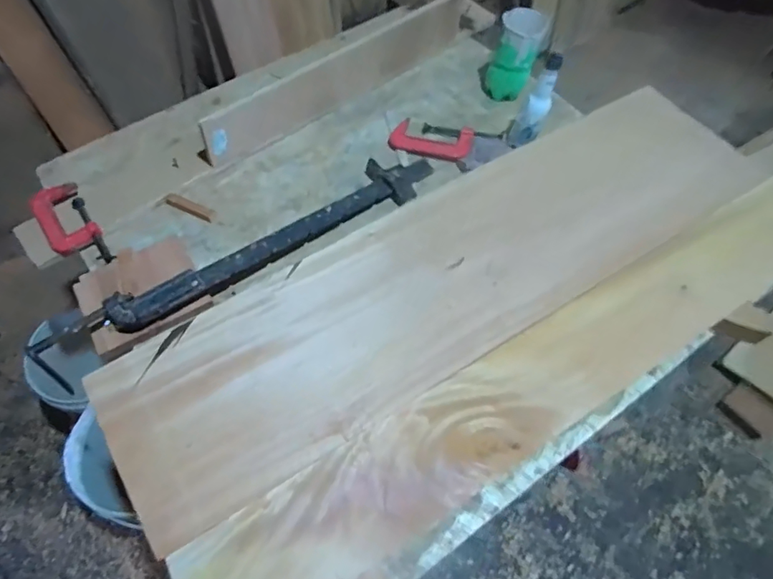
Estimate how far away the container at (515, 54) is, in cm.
106.1
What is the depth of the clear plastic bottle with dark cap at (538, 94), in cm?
95.3
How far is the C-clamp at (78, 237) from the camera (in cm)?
93.2
